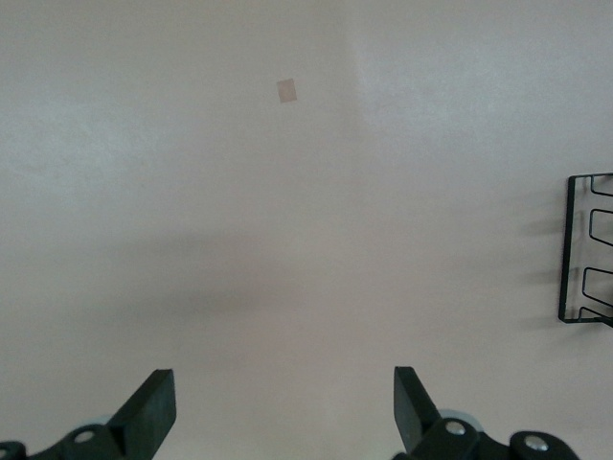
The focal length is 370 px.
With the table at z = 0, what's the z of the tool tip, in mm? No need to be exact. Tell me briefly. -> To bring its tips level with the table, the hand must descend 399mm.
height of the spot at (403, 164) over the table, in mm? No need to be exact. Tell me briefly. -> The spot at (403, 164) is 0mm above the table.
